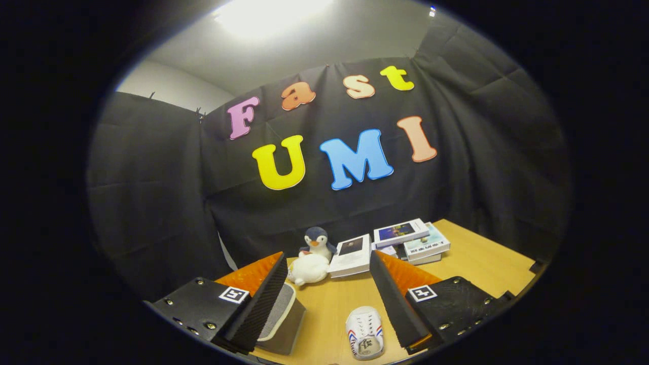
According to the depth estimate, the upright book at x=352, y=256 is 60.0 cm from the camera.
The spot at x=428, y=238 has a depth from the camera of 55.0 cm.
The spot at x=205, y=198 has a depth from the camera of 95.6 cm.
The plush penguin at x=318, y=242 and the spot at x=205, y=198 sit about 90.7 cm from each other.
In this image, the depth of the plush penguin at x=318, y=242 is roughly 68.3 cm.
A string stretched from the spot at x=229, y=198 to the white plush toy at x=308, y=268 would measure 79.0 cm.
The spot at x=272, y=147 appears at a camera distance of 95.0 cm.
